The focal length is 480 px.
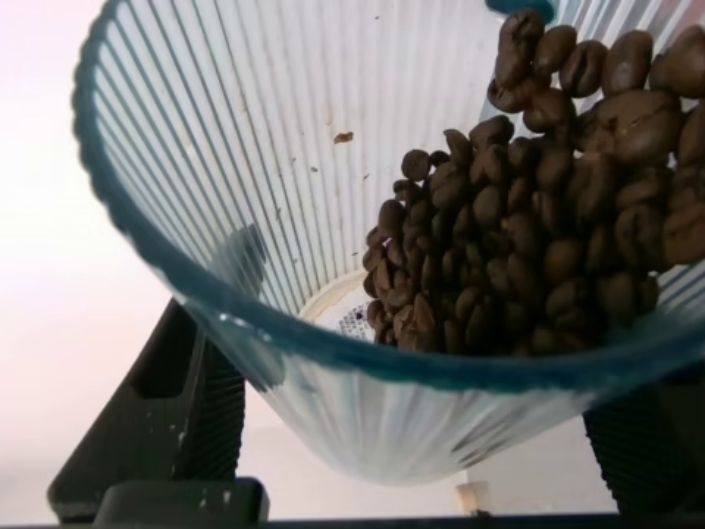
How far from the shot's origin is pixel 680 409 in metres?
0.07

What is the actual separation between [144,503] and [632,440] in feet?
0.26

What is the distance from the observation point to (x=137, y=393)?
7.9 cm

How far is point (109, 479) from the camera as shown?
67 mm

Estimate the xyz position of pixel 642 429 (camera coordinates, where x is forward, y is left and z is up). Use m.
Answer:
(0.081, -0.050, -0.029)

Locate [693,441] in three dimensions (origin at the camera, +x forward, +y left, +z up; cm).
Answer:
(7.0, -5.2, -2.7)

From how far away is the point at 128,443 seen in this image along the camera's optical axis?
71mm

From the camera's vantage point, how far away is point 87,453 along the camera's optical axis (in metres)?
0.07

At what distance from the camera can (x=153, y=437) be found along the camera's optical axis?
0.07m

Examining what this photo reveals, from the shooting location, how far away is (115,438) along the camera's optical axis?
0.07 metres

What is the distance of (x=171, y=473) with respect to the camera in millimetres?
67

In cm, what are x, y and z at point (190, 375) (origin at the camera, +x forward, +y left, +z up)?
(8.1, 2.8, -1.9)

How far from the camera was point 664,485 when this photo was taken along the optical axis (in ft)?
0.24
